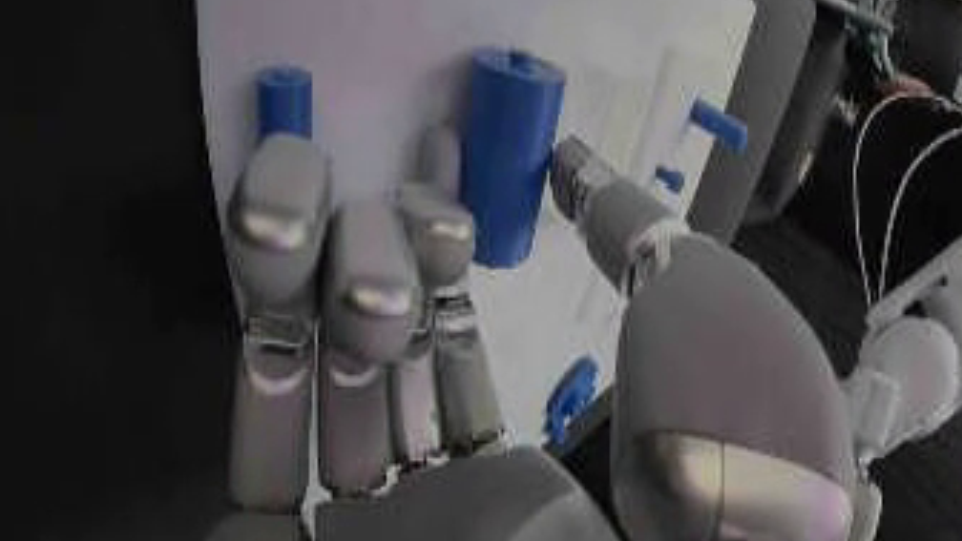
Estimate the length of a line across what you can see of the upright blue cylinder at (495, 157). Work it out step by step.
Actual size ≈ 3.0 cm
Edges: (461, 151), (548, 168)
Size in pixels = √((548 - 461)² + (168 - 151)²) = 89 px
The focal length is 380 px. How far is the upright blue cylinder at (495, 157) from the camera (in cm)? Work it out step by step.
Distance from the camera = focal length · actual size / size in pixels = 380 · 3.0 / 89 = 12.8 cm
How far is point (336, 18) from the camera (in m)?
0.093
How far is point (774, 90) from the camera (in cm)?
44.7
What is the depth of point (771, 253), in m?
2.159
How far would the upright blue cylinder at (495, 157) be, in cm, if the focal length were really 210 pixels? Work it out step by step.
Distance from the camera = focal length · actual size / size in pixels = 210 · 3.0 / 89 = 7.1 cm
